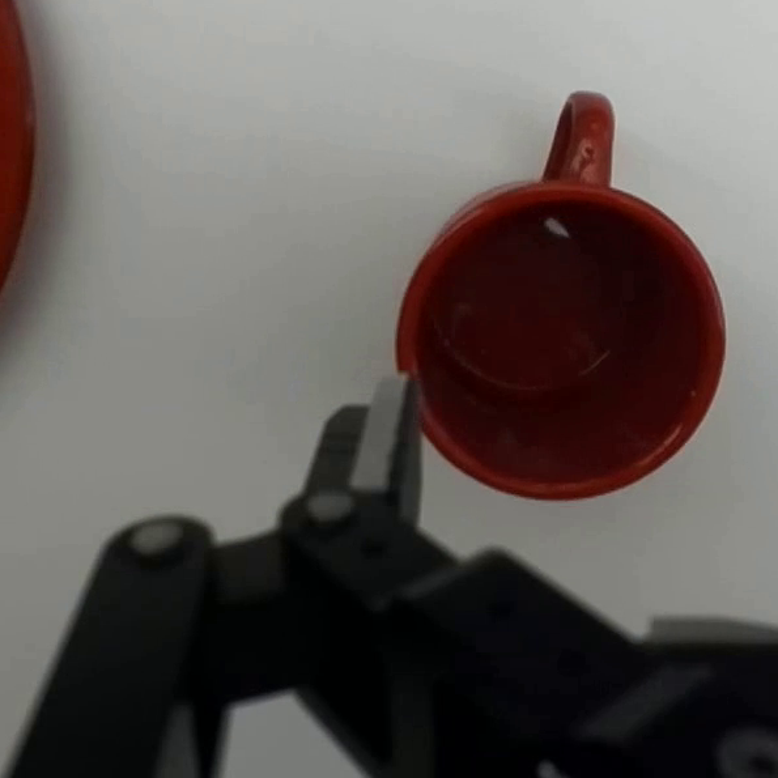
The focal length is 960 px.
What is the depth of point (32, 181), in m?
0.329
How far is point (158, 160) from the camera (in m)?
0.331
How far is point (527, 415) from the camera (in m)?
0.331
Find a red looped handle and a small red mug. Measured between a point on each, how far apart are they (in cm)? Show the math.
Red looped handle: pixel (581, 154), depth ≈ 27.1 cm
Small red mug: pixel (564, 311), depth ≈ 34.5 cm
Gap in the image plane ≈ 4.5 cm
Depth gap = 34.5 - 27.1 = 7.4 cm
Total distance = sqrt(gap in the image plane^2 + depth gap^2) = sqrt(4.5^2 + 7.4^2) = 8.7 cm
